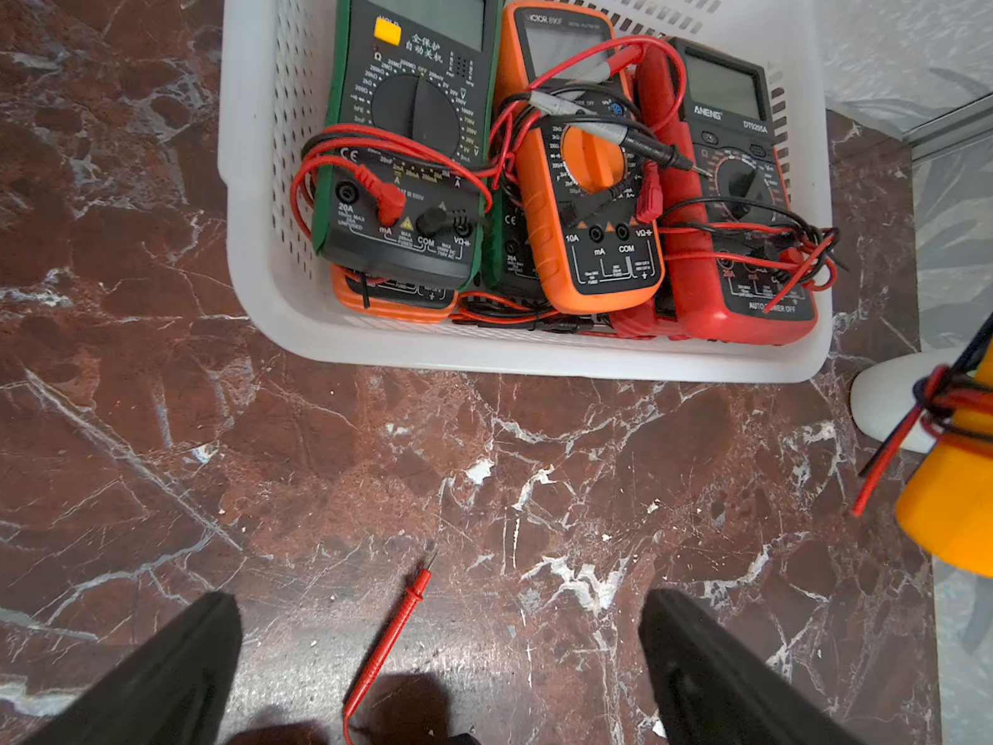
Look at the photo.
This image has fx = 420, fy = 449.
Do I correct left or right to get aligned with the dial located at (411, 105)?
left
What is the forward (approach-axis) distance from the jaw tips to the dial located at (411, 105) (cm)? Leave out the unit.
17.0
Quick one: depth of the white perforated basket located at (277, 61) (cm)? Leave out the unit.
17.6
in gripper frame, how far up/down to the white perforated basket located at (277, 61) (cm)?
up 11.8
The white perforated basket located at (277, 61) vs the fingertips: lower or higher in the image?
Higher.
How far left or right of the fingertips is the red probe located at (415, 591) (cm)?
left 1.5
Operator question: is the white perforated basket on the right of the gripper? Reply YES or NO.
NO.
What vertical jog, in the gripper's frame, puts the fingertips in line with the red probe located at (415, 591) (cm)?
down 14.6
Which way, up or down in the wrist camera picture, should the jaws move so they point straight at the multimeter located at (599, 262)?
up
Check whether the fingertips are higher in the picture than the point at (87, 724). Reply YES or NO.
YES.
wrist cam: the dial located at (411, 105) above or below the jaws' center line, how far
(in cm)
up 10.4
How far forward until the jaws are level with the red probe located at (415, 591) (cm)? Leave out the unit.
11.7
